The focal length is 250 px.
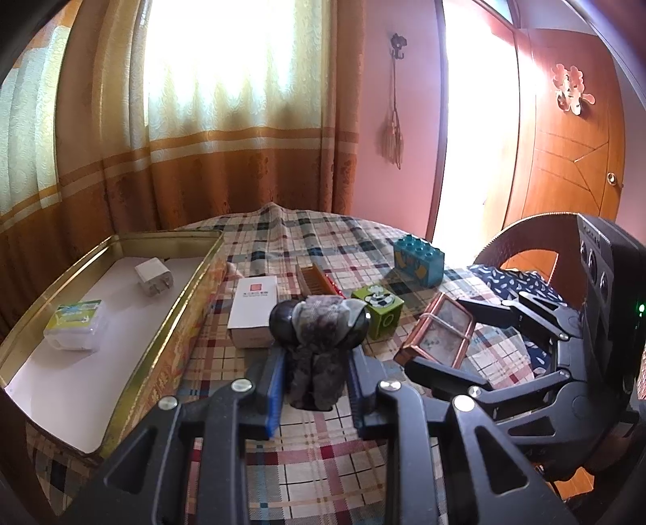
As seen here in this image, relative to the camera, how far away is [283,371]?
95 mm

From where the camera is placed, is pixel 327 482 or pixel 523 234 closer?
pixel 327 482

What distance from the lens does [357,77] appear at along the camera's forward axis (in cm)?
52.5

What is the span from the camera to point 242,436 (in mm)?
61

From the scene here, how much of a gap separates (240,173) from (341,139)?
313 mm

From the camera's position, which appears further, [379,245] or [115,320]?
[379,245]

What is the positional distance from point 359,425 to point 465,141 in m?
1.614

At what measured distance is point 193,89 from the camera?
481 millimetres

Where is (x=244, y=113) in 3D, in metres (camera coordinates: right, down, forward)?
(-0.205, -0.464, 0.571)

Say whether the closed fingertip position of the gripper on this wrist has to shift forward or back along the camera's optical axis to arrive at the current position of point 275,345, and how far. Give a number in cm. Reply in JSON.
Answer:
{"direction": "back", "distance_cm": 2.5}

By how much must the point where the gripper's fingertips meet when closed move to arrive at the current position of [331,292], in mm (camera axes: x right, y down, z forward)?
(14, -20, 85)

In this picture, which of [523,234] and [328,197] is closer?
[523,234]

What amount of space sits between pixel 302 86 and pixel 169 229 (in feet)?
1.907

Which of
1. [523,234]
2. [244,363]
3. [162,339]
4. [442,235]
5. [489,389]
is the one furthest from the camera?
[442,235]

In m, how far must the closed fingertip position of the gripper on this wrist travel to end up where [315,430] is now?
0.066

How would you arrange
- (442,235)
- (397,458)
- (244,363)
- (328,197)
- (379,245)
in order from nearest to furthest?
1. (397,458)
2. (244,363)
3. (379,245)
4. (328,197)
5. (442,235)

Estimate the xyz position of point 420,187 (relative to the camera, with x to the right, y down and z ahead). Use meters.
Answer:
(0.464, -0.392, 0.973)

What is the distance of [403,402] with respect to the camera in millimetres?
68

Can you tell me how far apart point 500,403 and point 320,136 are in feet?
2.373

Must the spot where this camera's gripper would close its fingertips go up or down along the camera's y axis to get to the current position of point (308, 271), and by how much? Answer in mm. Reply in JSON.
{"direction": "up", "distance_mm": 40}

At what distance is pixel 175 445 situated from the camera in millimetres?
51

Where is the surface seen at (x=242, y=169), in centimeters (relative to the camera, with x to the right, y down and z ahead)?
(-21.5, -31.1, 64.8)

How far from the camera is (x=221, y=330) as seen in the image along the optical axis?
0.711ft

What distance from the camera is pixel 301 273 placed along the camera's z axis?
0.241 m

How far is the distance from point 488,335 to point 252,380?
223mm

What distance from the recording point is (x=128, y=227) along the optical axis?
1.971 feet

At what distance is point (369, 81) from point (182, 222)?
0.810 metres
